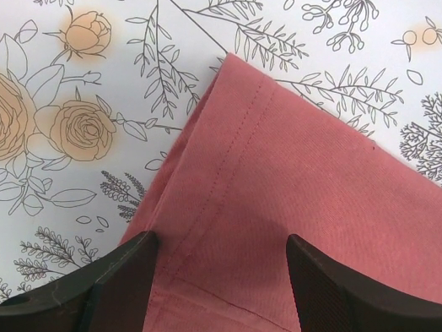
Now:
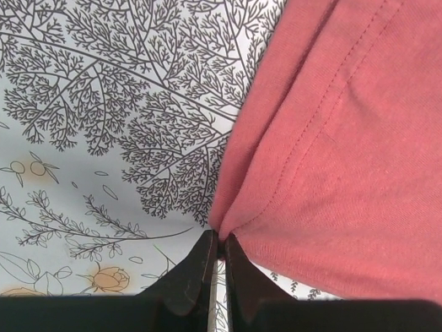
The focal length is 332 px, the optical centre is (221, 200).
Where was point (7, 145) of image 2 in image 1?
out of view
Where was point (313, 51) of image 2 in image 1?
out of view
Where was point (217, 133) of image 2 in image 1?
out of view
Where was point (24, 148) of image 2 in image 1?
out of view
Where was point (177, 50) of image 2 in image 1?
out of view
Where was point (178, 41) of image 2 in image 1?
out of view
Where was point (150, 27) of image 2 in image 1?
out of view
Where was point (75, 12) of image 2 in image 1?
out of view
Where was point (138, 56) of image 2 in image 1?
out of view
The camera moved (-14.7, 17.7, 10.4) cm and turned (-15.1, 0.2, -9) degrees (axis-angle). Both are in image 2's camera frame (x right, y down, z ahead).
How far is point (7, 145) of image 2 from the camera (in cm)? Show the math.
In image 1: out of view, so can't triangulate
Depth by eye ≈ 14.2 cm
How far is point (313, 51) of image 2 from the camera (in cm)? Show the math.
In image 1: out of view, so can't triangulate
Depth by eye ≈ 12.0 cm
